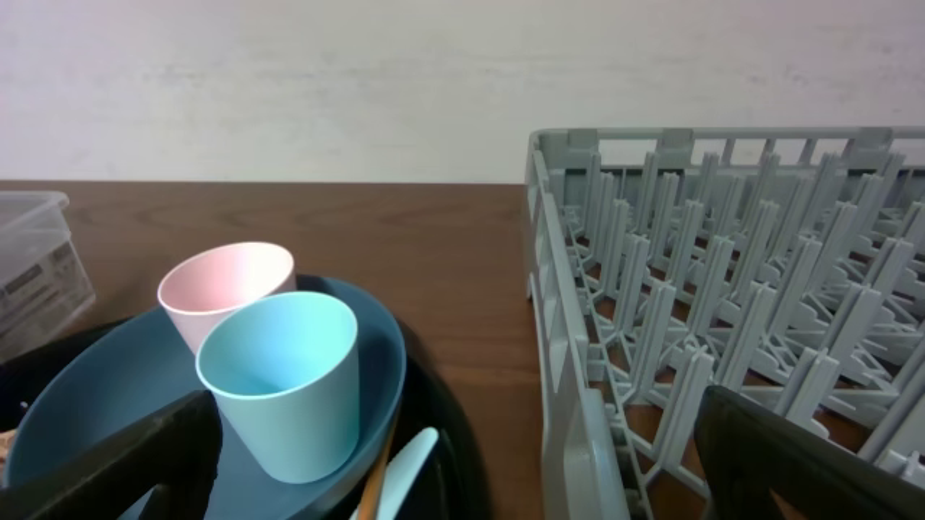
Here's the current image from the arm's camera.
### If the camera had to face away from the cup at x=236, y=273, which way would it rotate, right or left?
right

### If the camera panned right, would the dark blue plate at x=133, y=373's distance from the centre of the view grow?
yes

